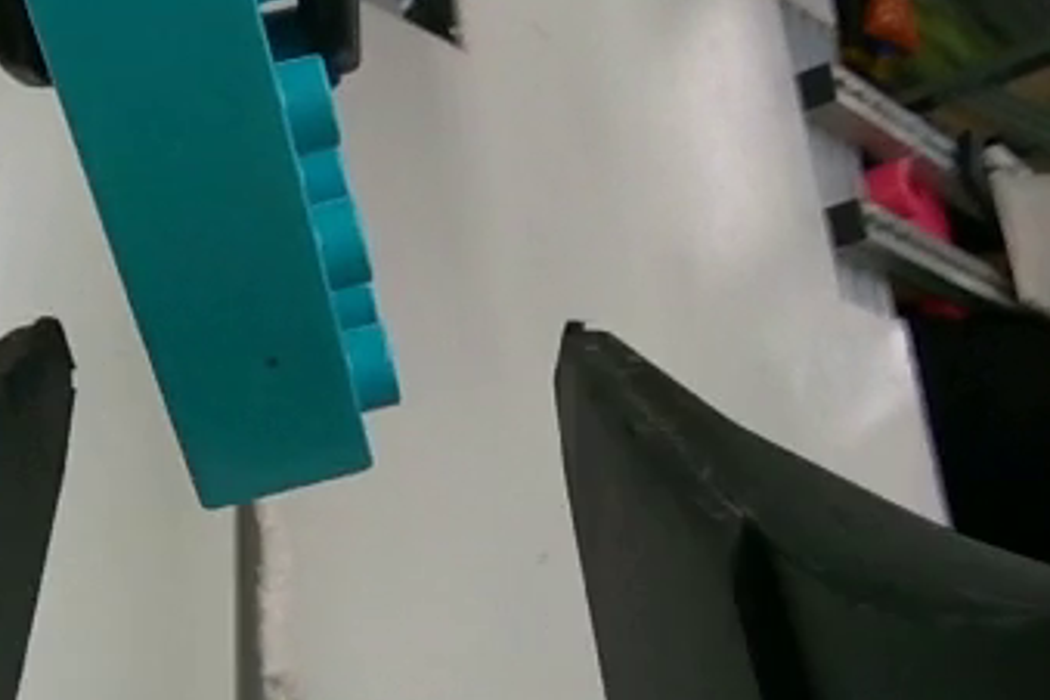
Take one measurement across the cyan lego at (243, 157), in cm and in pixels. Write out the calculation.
Actual span ~ 2.4 cm
Edge pixels: (96, 199), (335, 131)
Span in the image = sqrt((335 - 96)**2 + (199 - 131)**2) = 248 px
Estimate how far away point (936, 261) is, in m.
0.888
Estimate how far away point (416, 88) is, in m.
0.547
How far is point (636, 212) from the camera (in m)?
0.650
